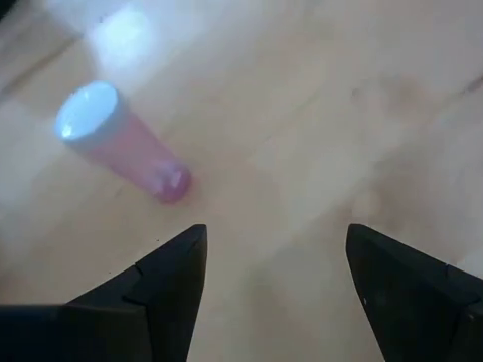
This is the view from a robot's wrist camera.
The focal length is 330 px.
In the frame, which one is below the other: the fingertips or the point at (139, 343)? the point at (139, 343)
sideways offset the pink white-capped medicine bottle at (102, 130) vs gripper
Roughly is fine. left 6 centimetres
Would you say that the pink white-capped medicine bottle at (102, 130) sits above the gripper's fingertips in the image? yes
